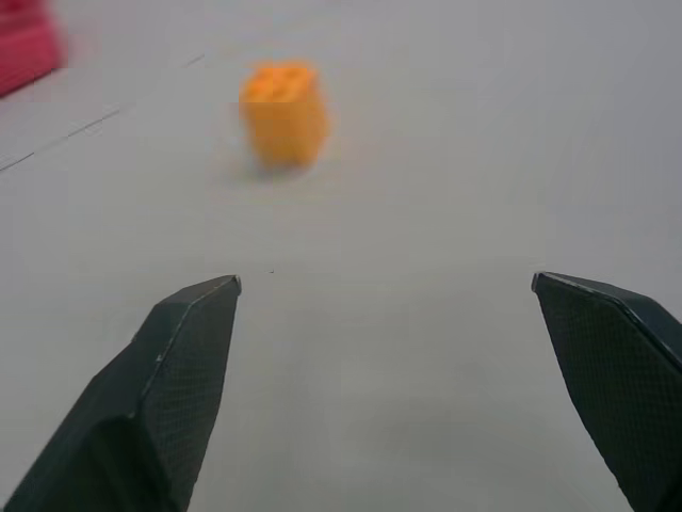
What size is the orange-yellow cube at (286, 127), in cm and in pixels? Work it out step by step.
Real span ≈ 4.8 cm
Edge pixels: (272, 66), (295, 164)
Span in the image = √((295 - 272)² + (164 - 66)²) = 101 px
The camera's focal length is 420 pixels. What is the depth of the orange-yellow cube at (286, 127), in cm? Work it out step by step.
Distance = focal length · real span / span in the image = 420 · 4.8 / 101 = 20.0 cm
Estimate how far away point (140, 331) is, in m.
0.07
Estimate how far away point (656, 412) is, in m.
0.06
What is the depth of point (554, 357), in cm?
8.5
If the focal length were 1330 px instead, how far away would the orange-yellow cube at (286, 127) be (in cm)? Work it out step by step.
Distance = focal length · real span / span in the image = 1330 · 4.8 / 101 = 63.2 cm
